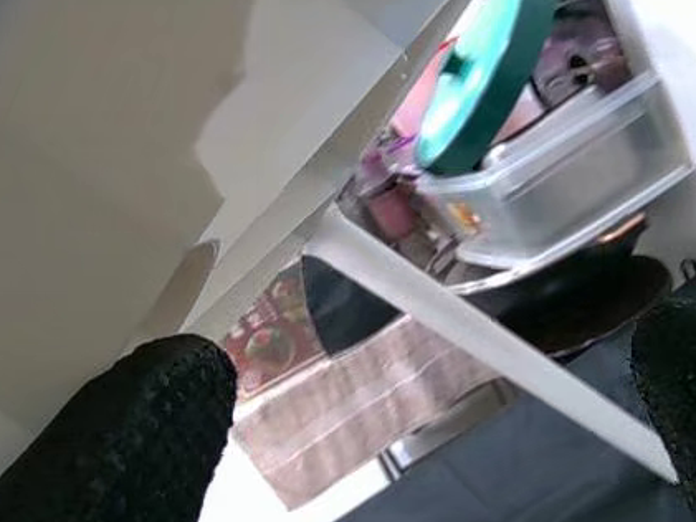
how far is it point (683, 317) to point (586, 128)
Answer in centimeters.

81.8

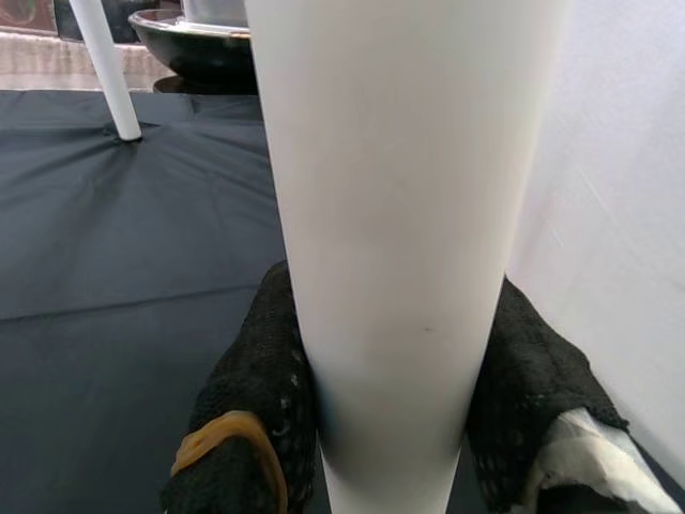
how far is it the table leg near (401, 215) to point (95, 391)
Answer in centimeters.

24.6

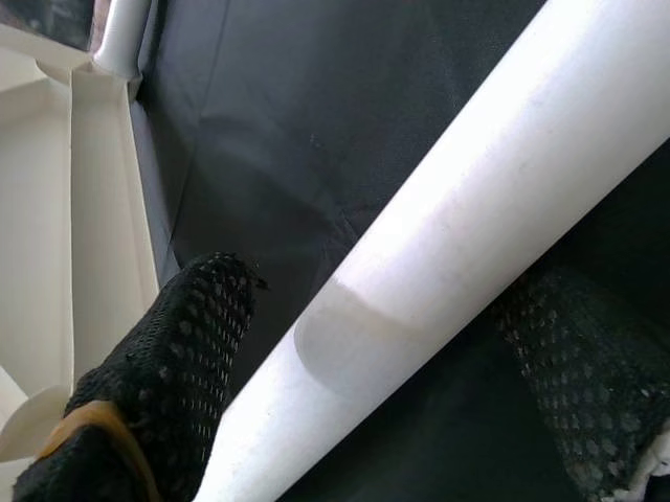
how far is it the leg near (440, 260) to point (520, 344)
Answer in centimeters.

2.2

